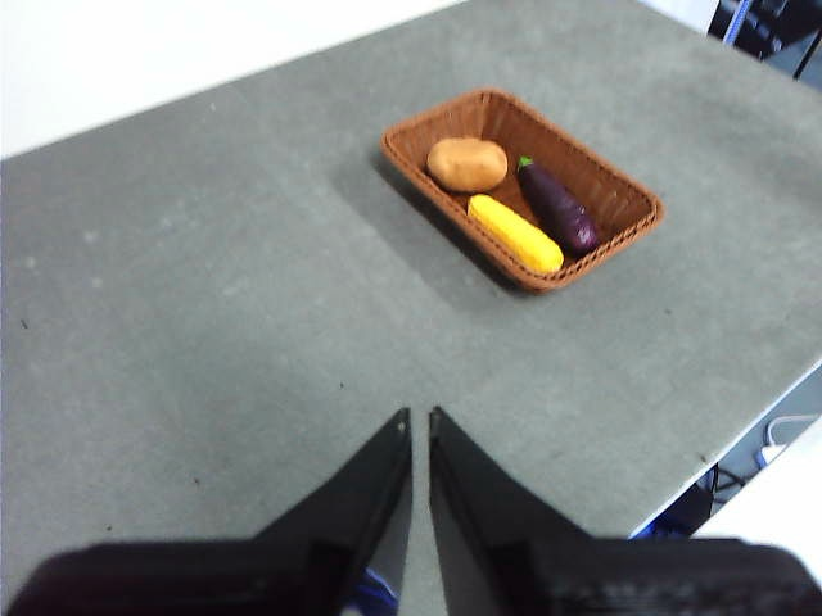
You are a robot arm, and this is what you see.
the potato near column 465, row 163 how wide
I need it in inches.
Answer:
That'd be about 2.7 in.
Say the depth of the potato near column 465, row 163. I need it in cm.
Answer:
The potato near column 465, row 163 sits about 67.0 cm away.
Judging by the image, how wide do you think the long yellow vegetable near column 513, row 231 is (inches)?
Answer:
Close to 1.4 in.
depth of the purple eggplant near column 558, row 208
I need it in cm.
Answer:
Depth: 64.7 cm.
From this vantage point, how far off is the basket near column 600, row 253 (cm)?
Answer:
The depth is 57.6 cm.
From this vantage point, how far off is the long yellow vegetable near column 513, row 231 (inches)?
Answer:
Its depth is about 23.5 in.
